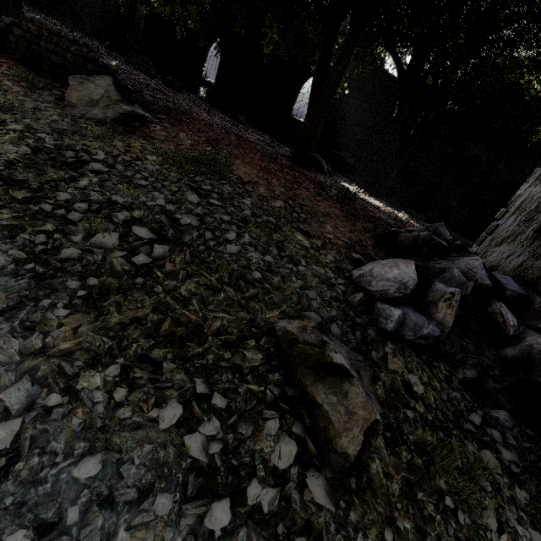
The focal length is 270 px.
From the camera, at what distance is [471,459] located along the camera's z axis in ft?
8.29

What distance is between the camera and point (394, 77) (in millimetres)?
15266

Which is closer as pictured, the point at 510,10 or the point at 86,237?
the point at 86,237

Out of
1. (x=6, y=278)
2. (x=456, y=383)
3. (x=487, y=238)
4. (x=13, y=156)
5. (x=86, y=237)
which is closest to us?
(x=6, y=278)

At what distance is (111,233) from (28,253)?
2.38 feet

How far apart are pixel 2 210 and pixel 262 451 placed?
346cm

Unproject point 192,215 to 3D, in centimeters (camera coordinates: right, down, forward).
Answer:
(-113, -79, 390)

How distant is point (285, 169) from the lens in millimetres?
6566

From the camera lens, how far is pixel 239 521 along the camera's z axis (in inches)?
66.6

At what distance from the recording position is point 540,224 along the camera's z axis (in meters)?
5.20

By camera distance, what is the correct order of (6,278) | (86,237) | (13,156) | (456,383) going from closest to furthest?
(6,278) → (86,237) → (456,383) → (13,156)

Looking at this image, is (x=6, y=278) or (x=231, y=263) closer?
(x=6, y=278)

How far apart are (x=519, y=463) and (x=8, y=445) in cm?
433

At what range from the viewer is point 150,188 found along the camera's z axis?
13.2ft

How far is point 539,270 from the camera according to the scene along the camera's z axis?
4398 mm

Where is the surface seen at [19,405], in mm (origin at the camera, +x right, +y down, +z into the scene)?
(-1575, 845, 1694)

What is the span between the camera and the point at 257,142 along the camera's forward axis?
26.2ft

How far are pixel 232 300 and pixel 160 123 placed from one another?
5.02m

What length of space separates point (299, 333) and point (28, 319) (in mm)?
2275

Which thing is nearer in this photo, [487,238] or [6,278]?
[6,278]

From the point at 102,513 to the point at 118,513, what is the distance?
0.27ft

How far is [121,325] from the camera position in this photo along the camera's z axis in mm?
2348

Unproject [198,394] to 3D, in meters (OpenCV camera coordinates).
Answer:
(-0.58, 0.99, 2.15)
